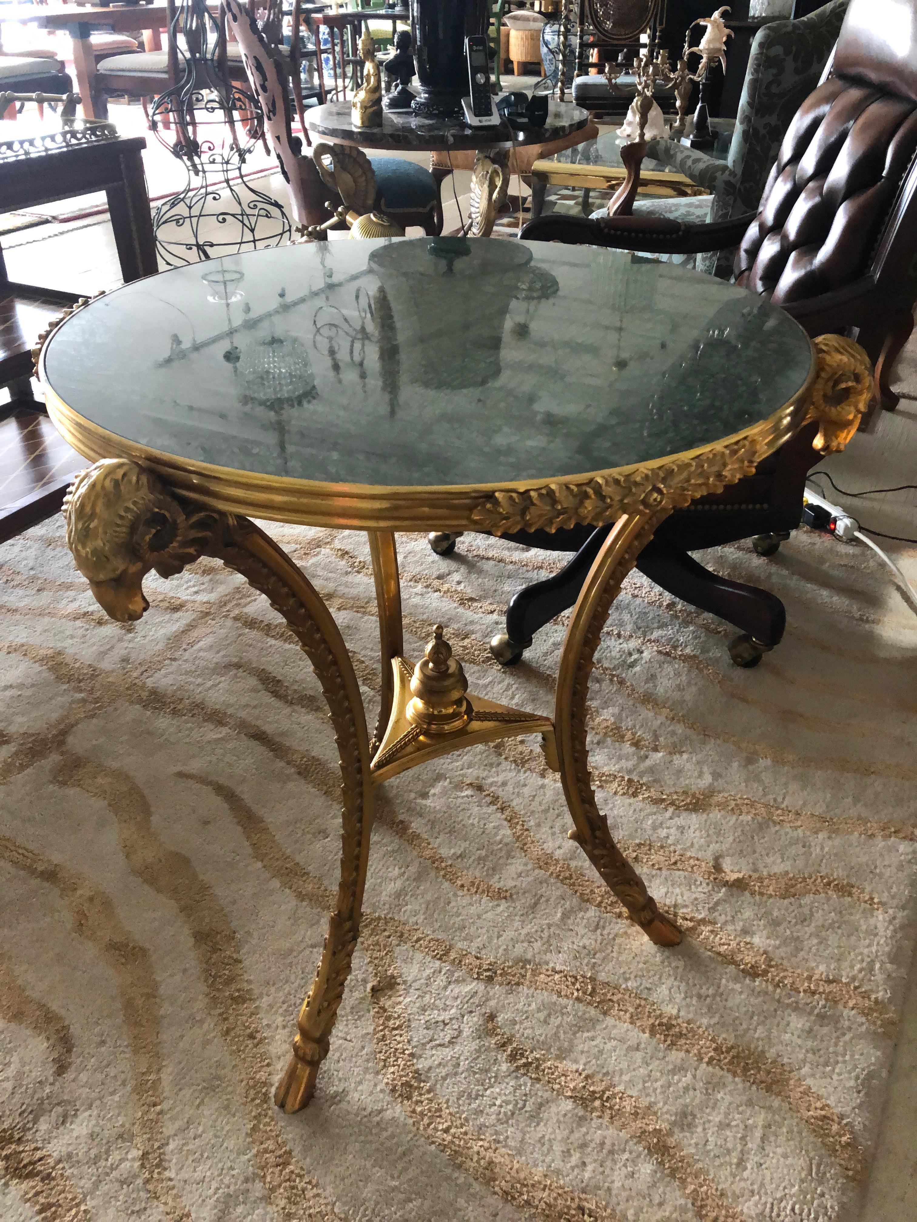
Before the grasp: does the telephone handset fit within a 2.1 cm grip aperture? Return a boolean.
False
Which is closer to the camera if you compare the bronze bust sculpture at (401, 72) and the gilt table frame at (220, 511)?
gilt table frame
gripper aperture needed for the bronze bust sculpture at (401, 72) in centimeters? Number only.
7
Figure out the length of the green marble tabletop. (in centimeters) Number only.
68
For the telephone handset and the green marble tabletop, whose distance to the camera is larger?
telephone handset
